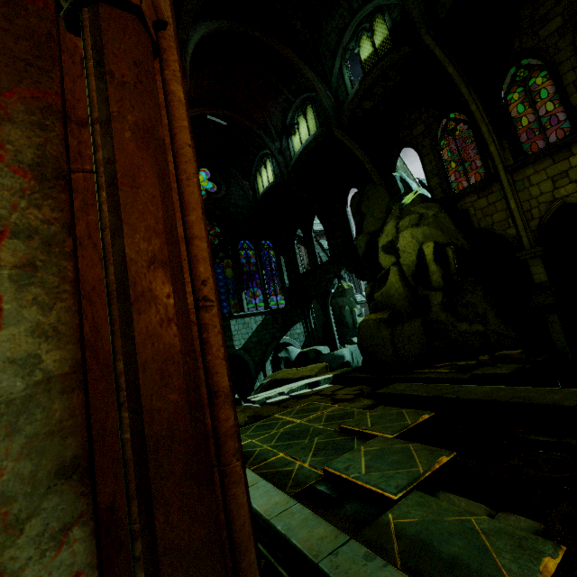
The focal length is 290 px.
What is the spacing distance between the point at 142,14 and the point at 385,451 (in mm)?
4467

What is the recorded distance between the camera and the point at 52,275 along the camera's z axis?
2.22 feet

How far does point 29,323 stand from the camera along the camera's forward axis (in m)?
0.63

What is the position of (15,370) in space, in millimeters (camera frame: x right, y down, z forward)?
(-572, 171, 605)

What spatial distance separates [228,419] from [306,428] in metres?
5.12

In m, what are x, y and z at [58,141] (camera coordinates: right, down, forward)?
(-0.60, -0.38, 0.75)

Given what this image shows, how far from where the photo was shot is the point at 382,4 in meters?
14.4

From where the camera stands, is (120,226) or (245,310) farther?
(245,310)

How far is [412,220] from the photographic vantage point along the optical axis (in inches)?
589

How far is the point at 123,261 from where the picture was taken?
2.84 feet

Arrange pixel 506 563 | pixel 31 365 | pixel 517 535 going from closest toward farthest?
pixel 31 365, pixel 506 563, pixel 517 535

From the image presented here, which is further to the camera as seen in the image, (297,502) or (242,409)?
(242,409)

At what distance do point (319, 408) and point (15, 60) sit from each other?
7.14 metres

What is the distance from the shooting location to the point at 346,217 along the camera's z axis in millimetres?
22016

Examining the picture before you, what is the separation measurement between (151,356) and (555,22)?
61.6ft

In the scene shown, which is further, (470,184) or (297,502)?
(470,184)

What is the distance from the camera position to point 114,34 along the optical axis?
102 centimetres

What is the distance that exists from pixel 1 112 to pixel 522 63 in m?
22.3

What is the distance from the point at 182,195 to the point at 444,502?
3.18 meters

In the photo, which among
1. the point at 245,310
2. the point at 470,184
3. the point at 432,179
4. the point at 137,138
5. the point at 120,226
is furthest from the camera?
the point at 245,310

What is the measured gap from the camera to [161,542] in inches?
29.4

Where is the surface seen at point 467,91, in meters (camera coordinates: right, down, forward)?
(8.23, -9.06, 13.27)

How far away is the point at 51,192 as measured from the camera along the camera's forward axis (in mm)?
716
